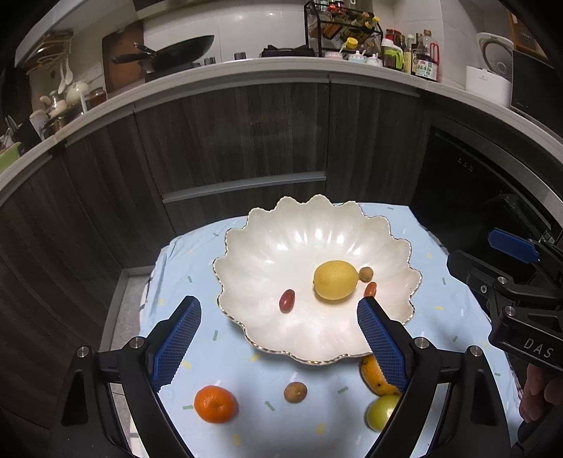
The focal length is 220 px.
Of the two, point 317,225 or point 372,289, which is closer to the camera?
point 372,289

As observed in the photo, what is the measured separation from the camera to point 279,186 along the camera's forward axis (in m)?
0.72

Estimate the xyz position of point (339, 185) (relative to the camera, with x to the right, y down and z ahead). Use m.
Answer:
(0.222, -0.198, 0.756)

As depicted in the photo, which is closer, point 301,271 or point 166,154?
point 301,271

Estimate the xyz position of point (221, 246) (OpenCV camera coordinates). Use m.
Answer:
(-0.108, 0.012, 0.392)

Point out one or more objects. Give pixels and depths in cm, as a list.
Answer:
- small brown round fruit [295, 391]: 19.6 cm
- white scalloped bowl [281, 246]: 37.0 cm
- small bench [439, 282]: 29.7 cm

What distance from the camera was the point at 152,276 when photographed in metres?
0.34

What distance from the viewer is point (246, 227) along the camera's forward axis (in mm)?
342

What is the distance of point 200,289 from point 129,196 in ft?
1.87

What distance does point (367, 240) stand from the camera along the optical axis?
1.129 feet

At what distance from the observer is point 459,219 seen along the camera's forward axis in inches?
21.25

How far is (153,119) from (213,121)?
7.48 inches

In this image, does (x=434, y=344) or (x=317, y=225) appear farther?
(x=317, y=225)

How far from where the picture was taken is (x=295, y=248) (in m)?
0.37

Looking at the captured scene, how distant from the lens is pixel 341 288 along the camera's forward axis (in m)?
0.27

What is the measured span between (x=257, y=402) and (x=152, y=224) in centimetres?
75.3

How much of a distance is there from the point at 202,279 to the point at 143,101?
545 mm

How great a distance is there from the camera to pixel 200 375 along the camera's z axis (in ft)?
0.73
